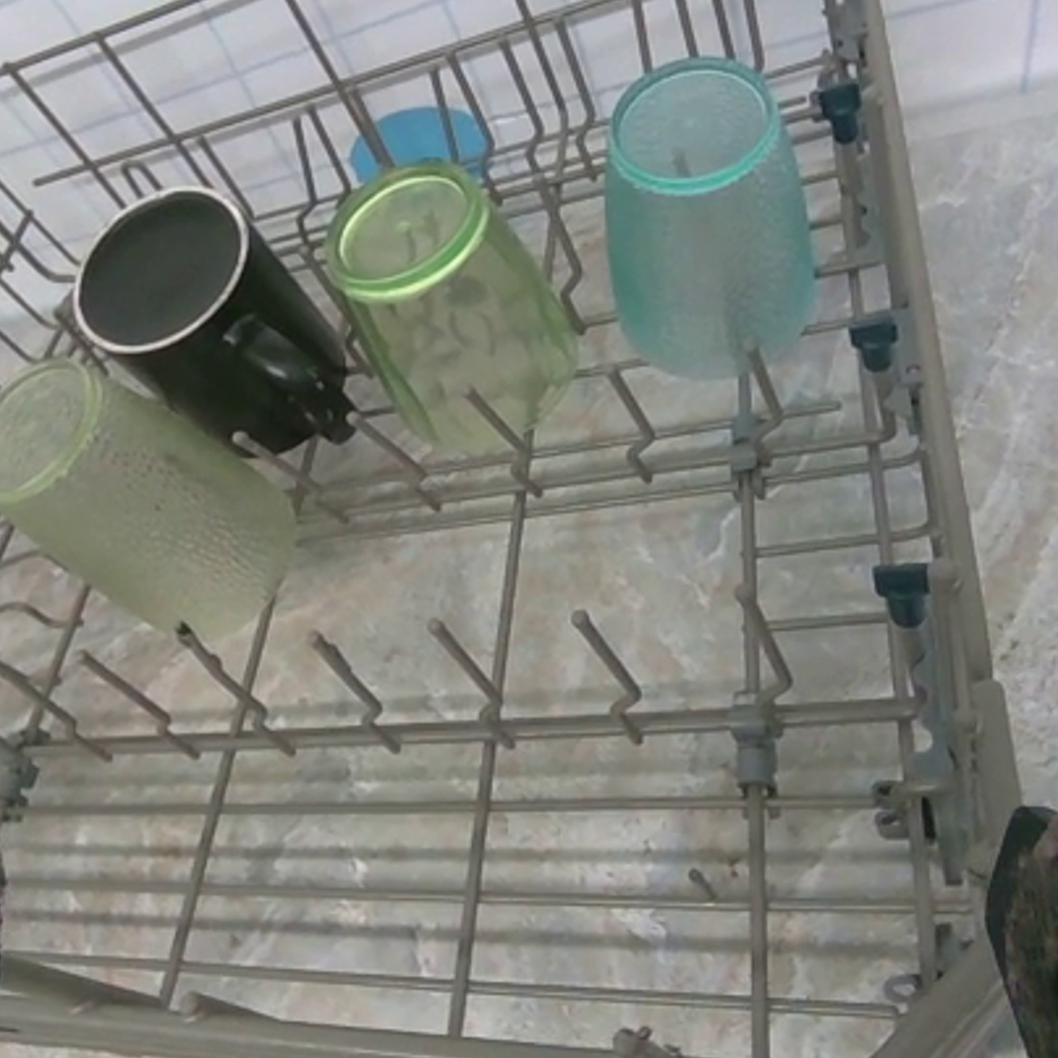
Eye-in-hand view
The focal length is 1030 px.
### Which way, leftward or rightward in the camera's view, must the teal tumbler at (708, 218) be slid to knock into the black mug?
leftward

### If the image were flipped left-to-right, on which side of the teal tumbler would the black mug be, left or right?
right

